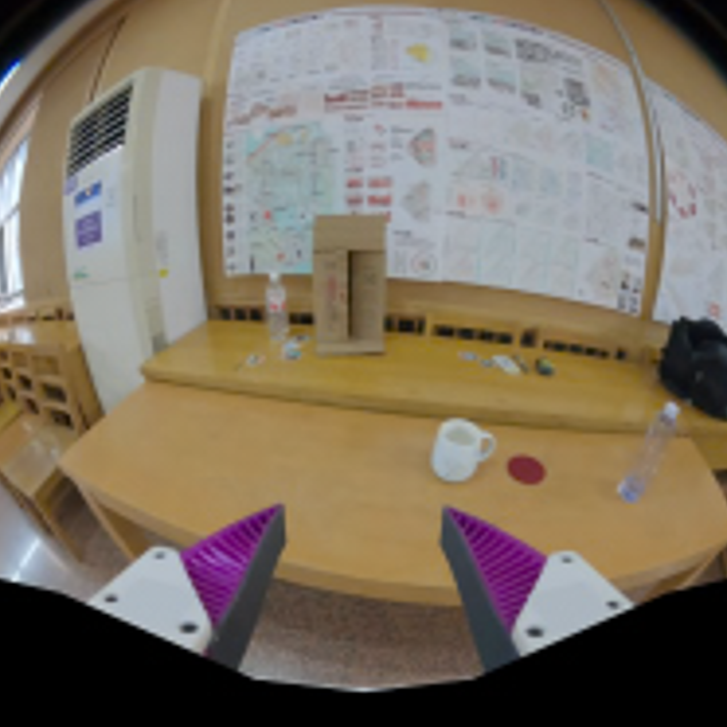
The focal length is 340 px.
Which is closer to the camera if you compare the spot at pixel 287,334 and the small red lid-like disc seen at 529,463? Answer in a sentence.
For the spot at pixel 287,334 versus the small red lid-like disc seen at 529,463, closer to the camera is the small red lid-like disc seen at 529,463.
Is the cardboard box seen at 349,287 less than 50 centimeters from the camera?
Nope.
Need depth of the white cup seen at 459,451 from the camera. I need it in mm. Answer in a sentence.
The camera is separated from the white cup seen at 459,451 by 578 millimeters.
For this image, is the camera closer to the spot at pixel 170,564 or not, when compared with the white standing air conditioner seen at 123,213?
Yep.
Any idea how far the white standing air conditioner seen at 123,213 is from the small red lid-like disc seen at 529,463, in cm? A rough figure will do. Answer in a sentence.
The direct distance between the white standing air conditioner seen at 123,213 and the small red lid-like disc seen at 529,463 works out to 135 centimeters.
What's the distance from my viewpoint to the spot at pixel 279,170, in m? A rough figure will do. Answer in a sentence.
From where the picture was taken, the spot at pixel 279,170 is about 1.07 meters away.
